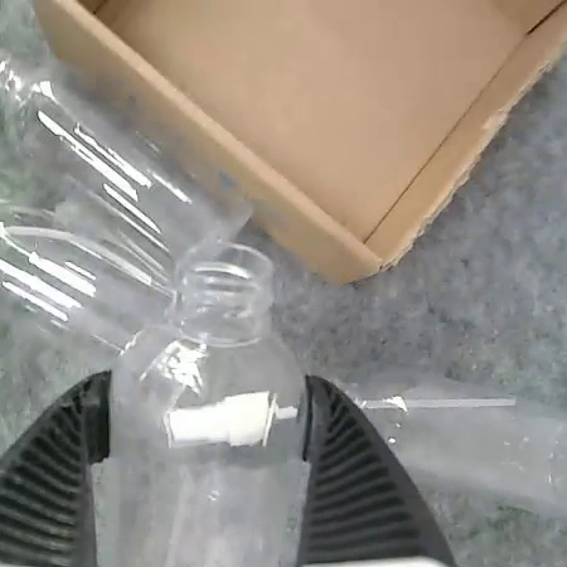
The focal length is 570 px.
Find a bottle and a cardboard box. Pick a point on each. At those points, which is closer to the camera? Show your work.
Bottle: at (209, 410), depth ≈ 12.3 cm
Cardboard box: at (349, 112), depth ≈ 24.8 cm
Comparison: 12.3 < 24.8
Answer: bottle
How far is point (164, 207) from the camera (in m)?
0.239
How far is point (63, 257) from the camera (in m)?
0.236
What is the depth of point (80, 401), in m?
0.120
